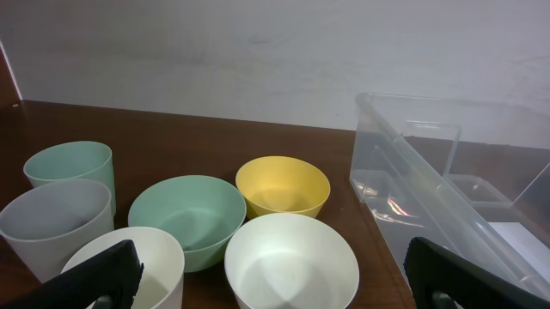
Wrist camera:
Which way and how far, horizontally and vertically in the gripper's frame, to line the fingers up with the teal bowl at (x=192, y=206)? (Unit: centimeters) 10.4 centimeters left, 13.8 centimeters down.
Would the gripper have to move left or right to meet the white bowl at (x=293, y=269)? Right.
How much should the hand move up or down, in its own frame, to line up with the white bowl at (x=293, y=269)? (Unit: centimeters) 16.0 centimeters down.
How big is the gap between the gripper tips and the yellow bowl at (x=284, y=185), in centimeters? 31.4 centimeters.
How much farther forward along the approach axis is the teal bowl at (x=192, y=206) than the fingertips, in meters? 0.213 meters.
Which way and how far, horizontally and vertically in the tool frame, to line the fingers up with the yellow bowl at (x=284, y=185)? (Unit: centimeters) 1.2 centimeters right, 14.8 centimeters down.
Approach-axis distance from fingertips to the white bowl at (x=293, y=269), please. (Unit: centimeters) 13.5 centimeters.
